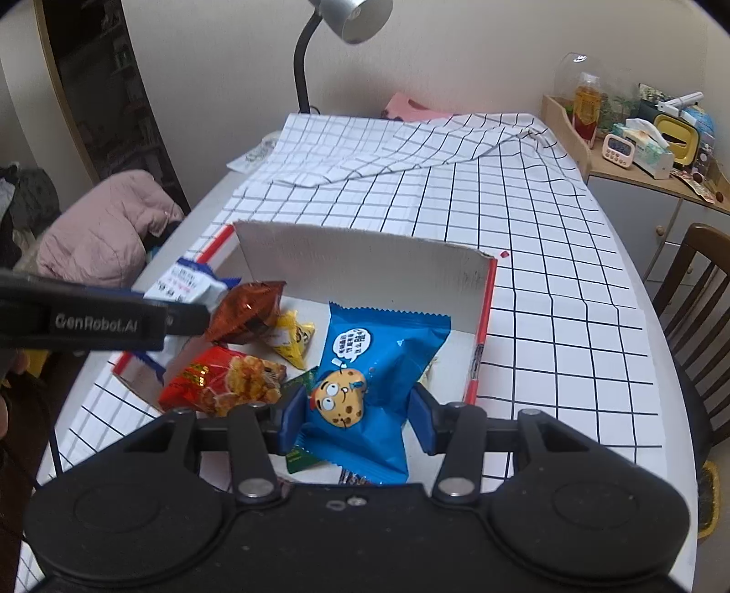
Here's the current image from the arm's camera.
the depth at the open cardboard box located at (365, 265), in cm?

33.4 cm

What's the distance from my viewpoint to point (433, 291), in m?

0.324 m

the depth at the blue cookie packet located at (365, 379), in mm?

128 mm

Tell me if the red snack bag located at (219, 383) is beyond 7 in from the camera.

Yes

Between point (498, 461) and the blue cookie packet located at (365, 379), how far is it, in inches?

8.0 in

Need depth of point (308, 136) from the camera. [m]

0.718 m

